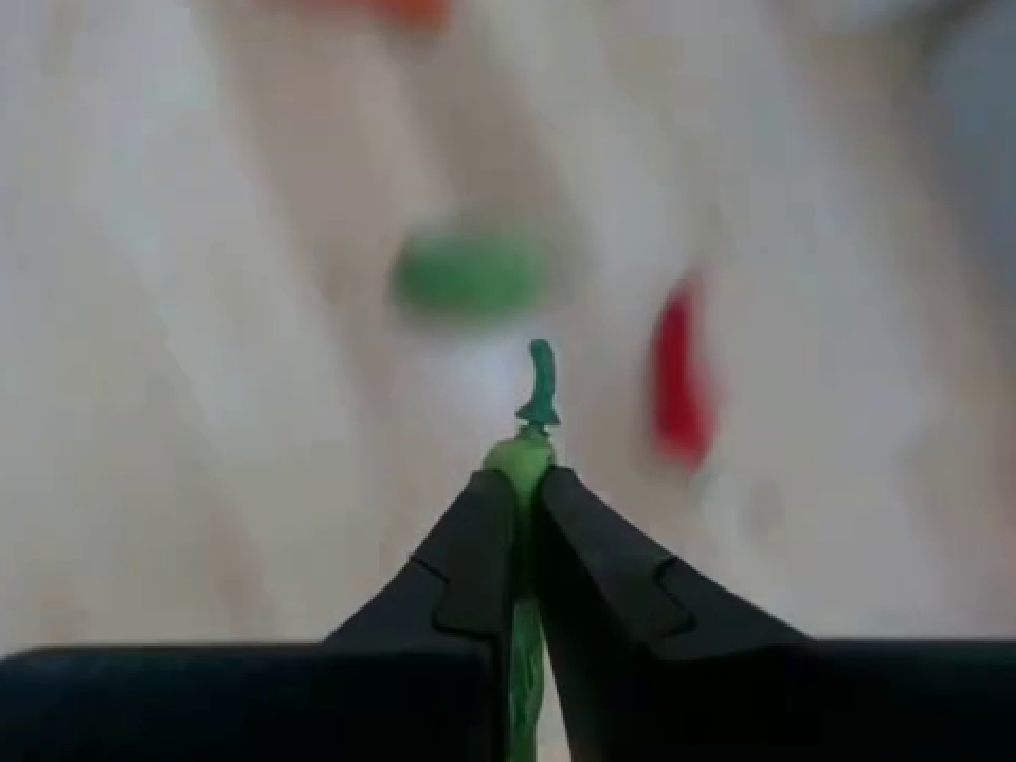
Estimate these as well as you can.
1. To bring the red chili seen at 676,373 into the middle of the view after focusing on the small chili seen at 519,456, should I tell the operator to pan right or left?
Right.
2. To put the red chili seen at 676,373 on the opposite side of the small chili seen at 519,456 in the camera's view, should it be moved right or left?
Left.
